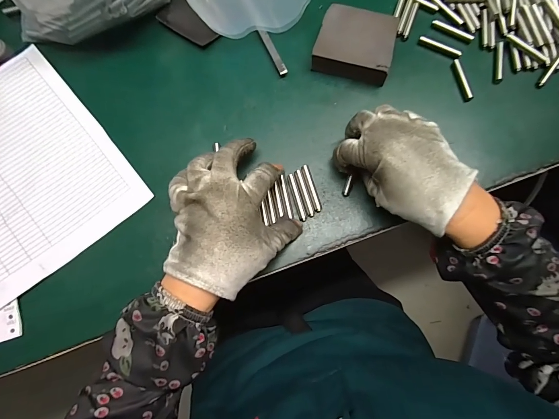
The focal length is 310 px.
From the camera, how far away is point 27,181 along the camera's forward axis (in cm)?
32.1

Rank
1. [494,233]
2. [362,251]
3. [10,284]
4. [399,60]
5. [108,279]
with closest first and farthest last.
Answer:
[494,233] < [10,284] < [399,60] < [108,279] < [362,251]

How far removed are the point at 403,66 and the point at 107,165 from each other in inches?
13.19

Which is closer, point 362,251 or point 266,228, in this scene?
point 266,228

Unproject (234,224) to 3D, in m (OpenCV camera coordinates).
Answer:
(-0.035, 0.012, 0.247)

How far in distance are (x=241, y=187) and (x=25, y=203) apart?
8.83 inches

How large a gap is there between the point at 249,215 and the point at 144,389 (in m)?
0.145

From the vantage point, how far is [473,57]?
1.053 feet

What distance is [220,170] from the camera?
0.861 feet

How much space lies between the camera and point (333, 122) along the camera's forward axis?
31.7 centimetres

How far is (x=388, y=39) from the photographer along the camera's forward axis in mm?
309

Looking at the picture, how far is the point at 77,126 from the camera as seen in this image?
1.083 ft

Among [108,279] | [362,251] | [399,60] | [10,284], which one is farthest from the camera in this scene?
[362,251]

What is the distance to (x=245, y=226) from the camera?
251 mm

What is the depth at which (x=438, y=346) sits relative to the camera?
38.78 inches

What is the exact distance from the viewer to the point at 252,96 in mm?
332

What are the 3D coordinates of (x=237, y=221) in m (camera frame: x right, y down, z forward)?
(-0.032, 0.009, 0.249)

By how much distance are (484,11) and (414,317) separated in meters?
0.954

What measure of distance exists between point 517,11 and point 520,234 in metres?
0.273

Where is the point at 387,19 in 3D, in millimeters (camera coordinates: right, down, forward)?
(117, -205, 317)

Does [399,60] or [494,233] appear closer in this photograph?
[494,233]

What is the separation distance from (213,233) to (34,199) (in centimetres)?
20.4

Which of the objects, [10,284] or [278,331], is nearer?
[10,284]
